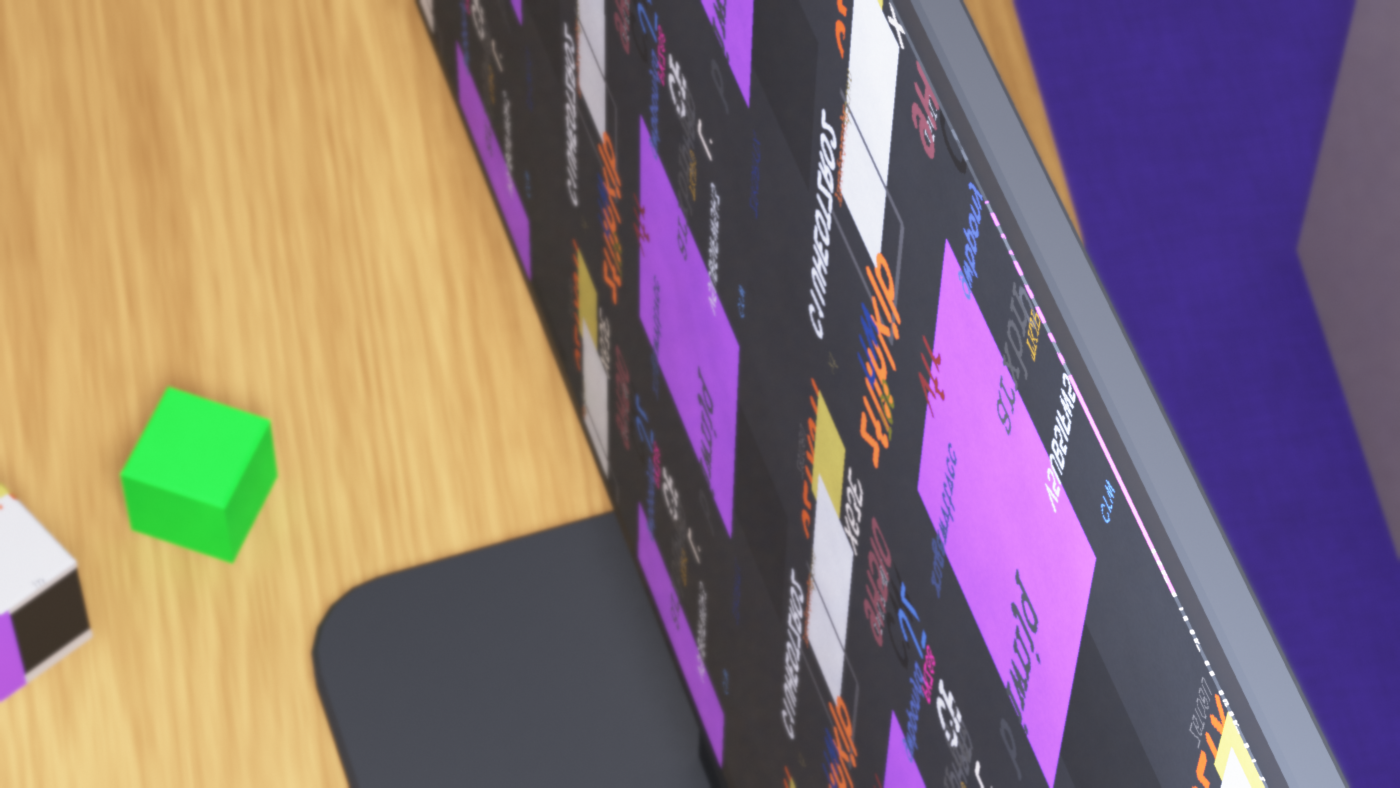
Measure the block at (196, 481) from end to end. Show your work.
True size ≈ 4.2 cm
Edges: (176, 544), (222, 404)
Size in pixels = √((222 − 176)² + (544 − 404)²) = 147 px
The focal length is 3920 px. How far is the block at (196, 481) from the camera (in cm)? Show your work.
Depth = focal length × true size ÷ size in pixels = 3920 × 4.2 ÷ 147 = 112.0 cm
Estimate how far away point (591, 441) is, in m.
1.02
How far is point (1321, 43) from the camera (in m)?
1.99
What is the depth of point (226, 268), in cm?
115.0
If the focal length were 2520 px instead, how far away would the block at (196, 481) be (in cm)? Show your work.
Depth = focal length × true size ÷ size in pixels = 2520 × 4.2 ÷ 147 = 72.0 cm
